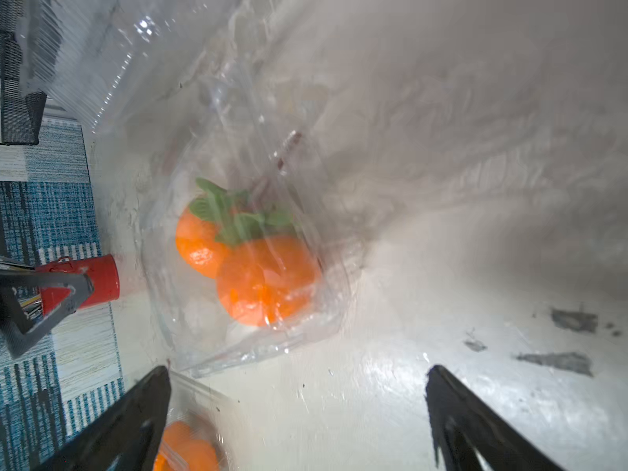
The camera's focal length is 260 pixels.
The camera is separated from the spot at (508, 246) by 12 centimeters.
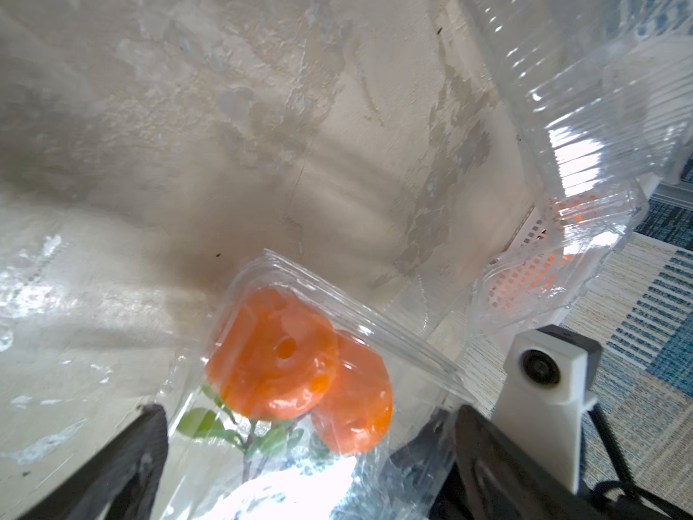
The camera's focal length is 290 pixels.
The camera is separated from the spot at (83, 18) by 7 centimeters.
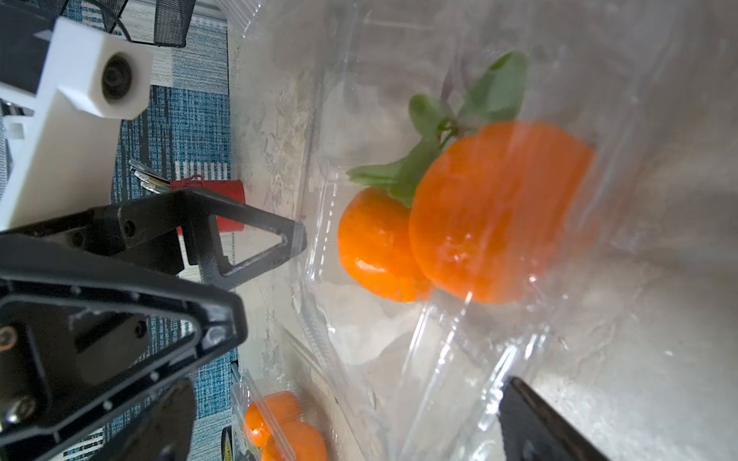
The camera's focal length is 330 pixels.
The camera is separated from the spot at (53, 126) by 13 centimeters.
